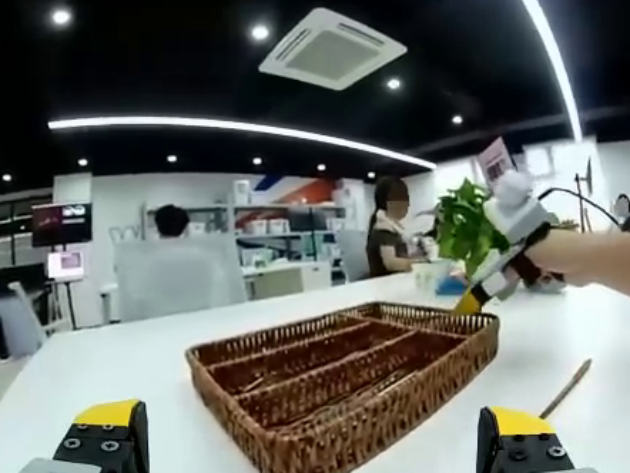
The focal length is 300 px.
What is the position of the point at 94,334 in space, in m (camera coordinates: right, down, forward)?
(-0.573, 0.239, 0.596)

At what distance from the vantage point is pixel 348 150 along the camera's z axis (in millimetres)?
5117

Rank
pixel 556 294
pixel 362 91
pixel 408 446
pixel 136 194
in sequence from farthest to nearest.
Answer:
pixel 136 194, pixel 362 91, pixel 556 294, pixel 408 446

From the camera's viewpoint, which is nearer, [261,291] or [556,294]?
[556,294]

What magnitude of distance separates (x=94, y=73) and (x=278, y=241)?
349.4 centimetres

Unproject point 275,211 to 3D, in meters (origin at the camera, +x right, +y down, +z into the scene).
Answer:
(-0.657, -0.421, 5.031)

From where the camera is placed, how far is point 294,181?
5.599 meters

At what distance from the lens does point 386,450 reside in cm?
18.7

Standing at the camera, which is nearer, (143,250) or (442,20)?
(143,250)

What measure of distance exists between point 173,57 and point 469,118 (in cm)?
377.7

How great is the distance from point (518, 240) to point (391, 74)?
3077 millimetres

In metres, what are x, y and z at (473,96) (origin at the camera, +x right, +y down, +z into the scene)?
(1.938, -1.772, 3.049)

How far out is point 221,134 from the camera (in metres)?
4.011

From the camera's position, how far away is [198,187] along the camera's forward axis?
4.761 meters

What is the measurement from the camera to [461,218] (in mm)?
728

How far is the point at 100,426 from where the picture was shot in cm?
6.3

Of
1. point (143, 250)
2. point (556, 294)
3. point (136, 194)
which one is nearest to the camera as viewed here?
point (556, 294)

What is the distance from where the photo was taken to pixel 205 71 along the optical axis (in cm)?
247.4

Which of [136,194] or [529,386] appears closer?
[529,386]

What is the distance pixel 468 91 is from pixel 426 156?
6.837ft

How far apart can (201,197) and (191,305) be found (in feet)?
13.753

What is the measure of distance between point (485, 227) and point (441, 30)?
7.591ft

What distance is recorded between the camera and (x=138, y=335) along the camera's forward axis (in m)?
0.598
